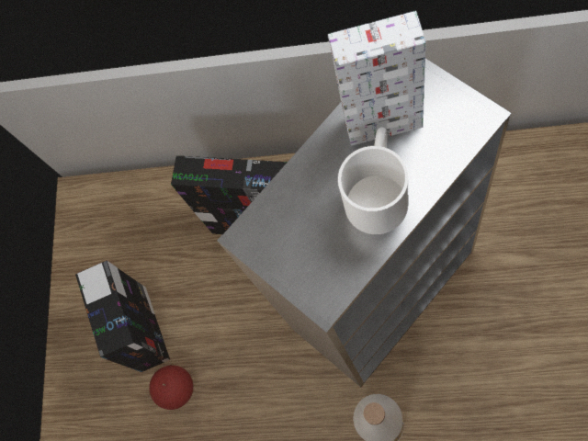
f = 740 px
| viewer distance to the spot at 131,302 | 1.3 m |
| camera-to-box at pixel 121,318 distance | 1.2 m |
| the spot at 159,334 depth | 1.4 m |
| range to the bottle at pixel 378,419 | 1.0 m |
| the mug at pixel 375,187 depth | 0.9 m |
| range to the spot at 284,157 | 1.5 m |
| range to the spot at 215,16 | 2.4 m |
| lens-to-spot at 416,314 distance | 1.4 m |
